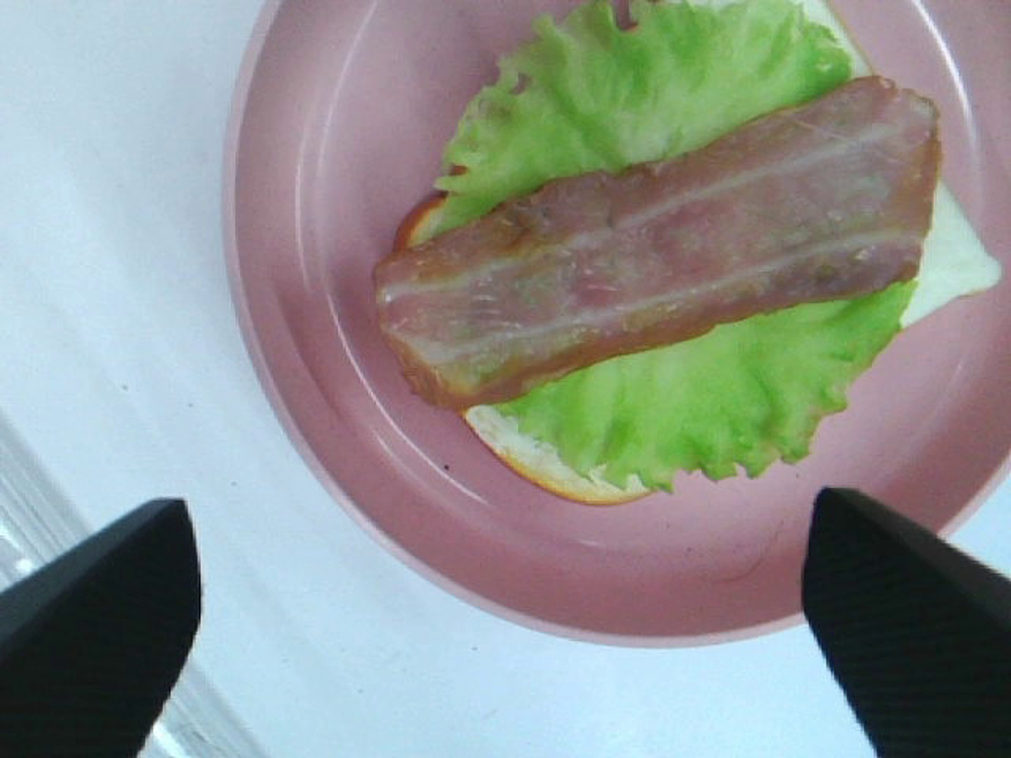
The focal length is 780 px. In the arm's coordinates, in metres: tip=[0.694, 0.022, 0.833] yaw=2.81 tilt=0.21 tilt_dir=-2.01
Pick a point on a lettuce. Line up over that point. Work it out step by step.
Lettuce: pixel (591, 95)
Spot straight below the gripper: (489, 425)
Error right in the picture ~ 0.022 m
Error up in the picture ~ 0.080 m
Picture right, in the arm's axes = (cos(yaw), sin(yaw)) = (cos(2.81), sin(2.81)) = (-0.946, 0.326)
Picture up, in the arm's axes = (-sin(yaw), cos(yaw)) = (-0.326, -0.946)
Move = error right * picture right + error up * picture up = 0.022 * (-0.946, 0.326) + 0.080 * (-0.326, -0.946) = (-0.047, -0.069) m
Goal = tip + move = (0.694, 0.022) + (-0.047, -0.069) = (0.647, -0.047) m
Length of the move = sqrt((-0.047)**2 + (-0.069)**2) = 0.083 m
Lined up before moving (within 0.02 m)? 0.083 >= 0.02, so no
